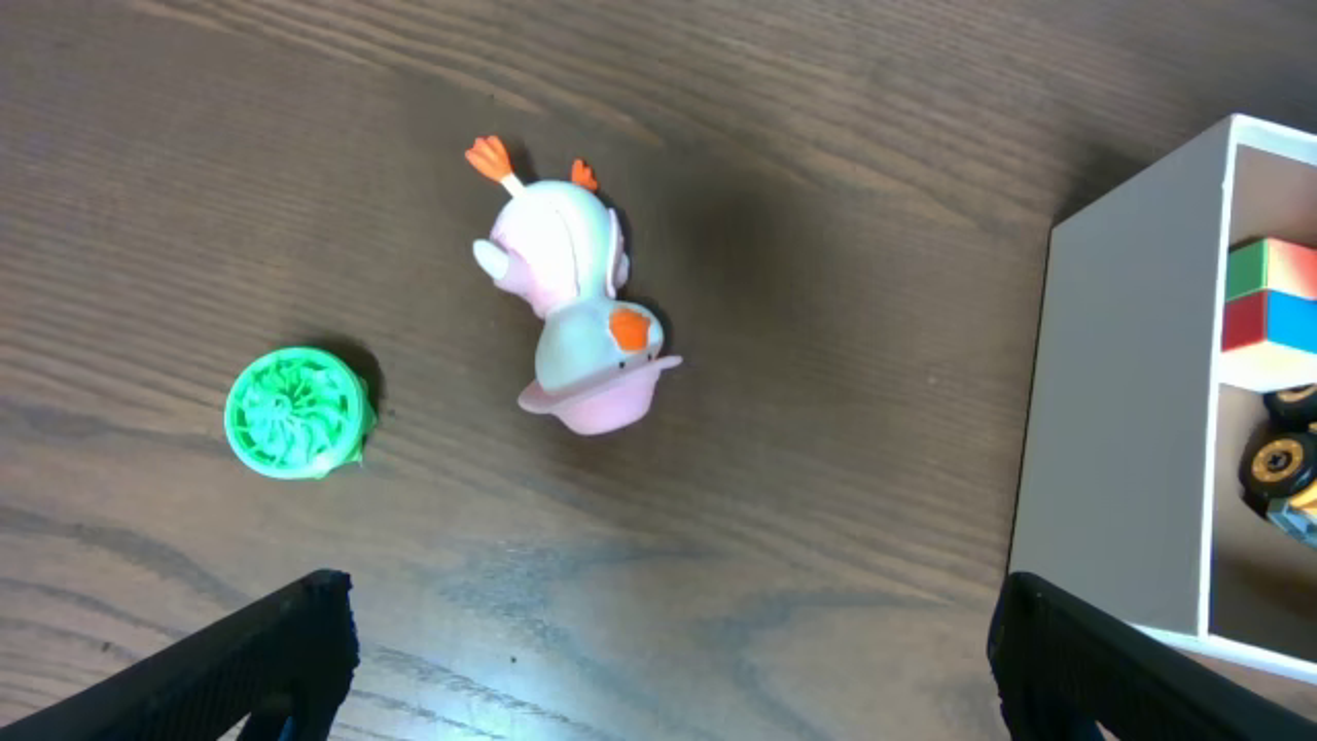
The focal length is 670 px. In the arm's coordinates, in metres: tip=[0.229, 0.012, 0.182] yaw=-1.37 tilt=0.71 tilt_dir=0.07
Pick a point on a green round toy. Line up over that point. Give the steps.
Green round toy: at (299, 414)
Spot straight below the gripper: (609, 561)
Error right in the picture ≈ -0.123 m
Error up in the picture ≈ 0.055 m
Picture right, in the arm's axes = (cos(yaw), sin(yaw)) = (cos(-1.37), sin(-1.37)) = (0.199, -0.980)
Picture up, in the arm's axes = (-sin(yaw), cos(yaw)) = (0.980, 0.199)
Move = error right × picture right + error up × picture up = -0.123 × (0.199, -0.980) + 0.055 × (0.980, 0.199) = (0.029, 0.131) m
Target = tip + move = (0.229, 0.012) + (0.029, 0.131) = (0.258, 0.143) m
Length of the move = √(0.029² + 0.131²) = 0.134 m
Lined up already (within 0.02 m)? 0.134 ≥ 0.02, so no
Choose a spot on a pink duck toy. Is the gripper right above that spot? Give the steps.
Pink duck toy: at (550, 256)
Spot straight below the gripper: (609, 561)
Error right in the picture ≈ -0.028 m
Error up in the picture ≈ 0.115 m
Picture right, in the arm's axes = (cos(yaw), sin(yaw)) = (cos(-1.37), sin(-1.37)) = (0.199, -0.980)
Picture up, in the arm's axes = (-sin(yaw), cos(yaw)) = (0.980, 0.199)
Move = error right × picture right + error up × picture up = -0.028 × (0.199, -0.980) + 0.115 × (0.980, 0.199) = (0.107, 0.050) m
Target = tip + move = (0.229, 0.012) + (0.107, 0.050) = (0.336, 0.062) m
Length of the move = √(0.107² + 0.050²) = 0.118 m
Lined up (within 0.02 m)? 0.118 ≥ 0.02, so no
